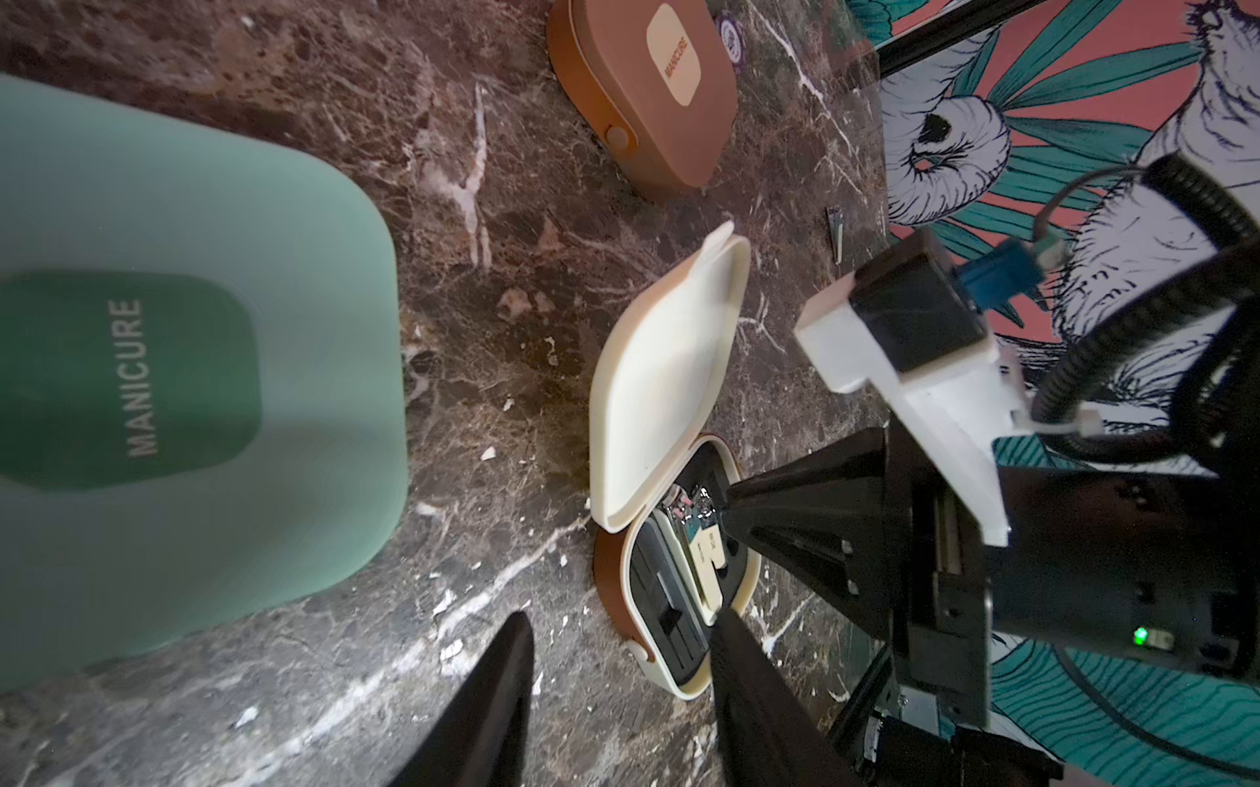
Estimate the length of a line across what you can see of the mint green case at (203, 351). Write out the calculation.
Actual size ≈ 10.4 cm
Opposite edges: (203, 127), (203, 627)
Size in pixels = 627 − 127 = 500 px
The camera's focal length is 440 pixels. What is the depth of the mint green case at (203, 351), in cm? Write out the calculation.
Distance = focal length × actual size / size in pixels = 440 × 10.4 / 500 = 9.2 cm
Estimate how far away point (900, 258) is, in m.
0.132
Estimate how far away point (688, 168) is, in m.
0.233
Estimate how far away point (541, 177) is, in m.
0.200
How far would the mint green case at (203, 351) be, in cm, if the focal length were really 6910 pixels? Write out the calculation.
Distance = focal length × actual size / size in pixels = 6910 × 10.4 / 500 = 143.7 cm
